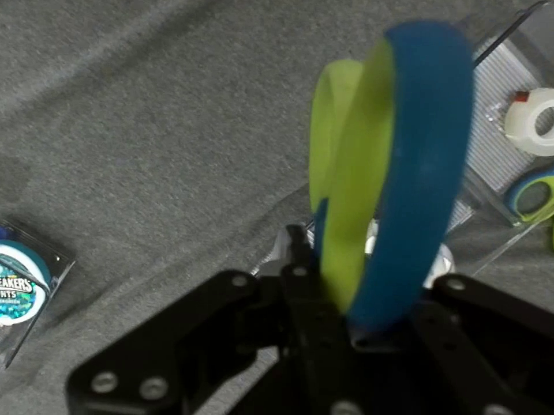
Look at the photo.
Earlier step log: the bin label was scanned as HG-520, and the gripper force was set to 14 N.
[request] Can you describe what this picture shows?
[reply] A black gripper holds a blurry blue and lime-green object above a grey cloth, with clear plastic bins holding various items at the left and right edges.
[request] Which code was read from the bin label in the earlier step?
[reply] The bin label was scanned as HG-520.
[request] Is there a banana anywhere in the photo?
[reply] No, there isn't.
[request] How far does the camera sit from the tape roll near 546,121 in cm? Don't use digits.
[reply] Thirty-seven centimetres.
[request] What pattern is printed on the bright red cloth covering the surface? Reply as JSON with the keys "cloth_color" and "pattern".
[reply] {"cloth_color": "grey, not bright red", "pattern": "no printed pattern, just plain fabric with wrinkles"}
